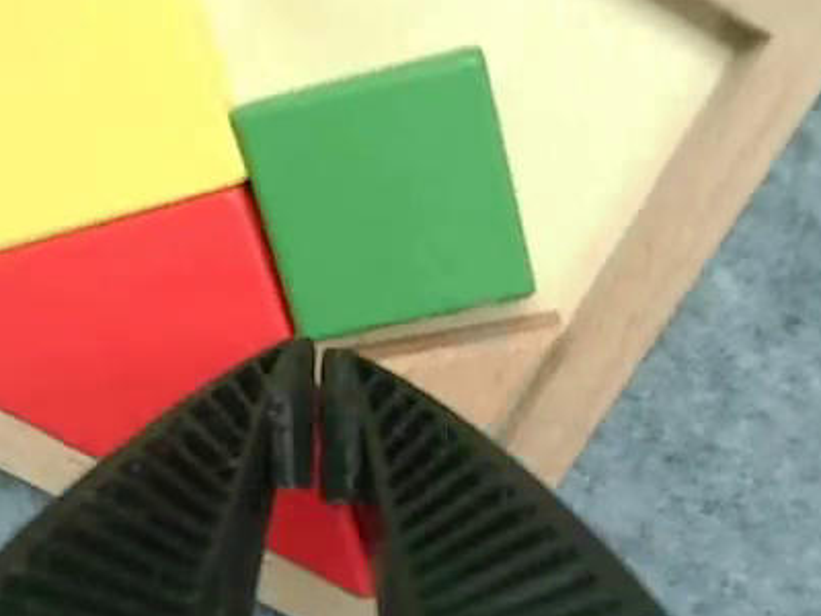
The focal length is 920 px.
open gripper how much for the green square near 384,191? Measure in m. about 0.035 meters
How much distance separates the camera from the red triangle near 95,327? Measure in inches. about 5.4 inches
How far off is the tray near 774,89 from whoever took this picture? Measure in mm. about 124 millimeters
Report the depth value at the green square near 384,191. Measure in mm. about 129 millimeters
